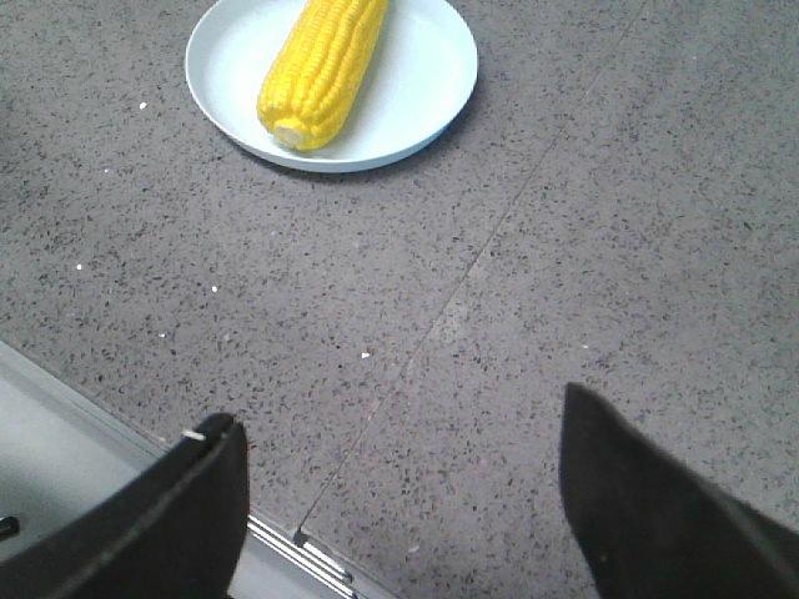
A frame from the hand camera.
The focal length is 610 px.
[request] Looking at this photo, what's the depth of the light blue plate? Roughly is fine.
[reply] approx. 414 mm
